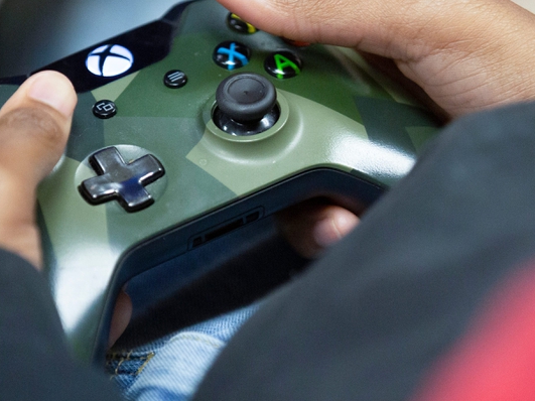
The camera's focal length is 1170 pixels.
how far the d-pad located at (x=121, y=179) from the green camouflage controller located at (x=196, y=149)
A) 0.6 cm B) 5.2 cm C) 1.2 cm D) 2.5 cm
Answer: D)
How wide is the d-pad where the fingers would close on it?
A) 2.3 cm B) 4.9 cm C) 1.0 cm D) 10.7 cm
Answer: A)
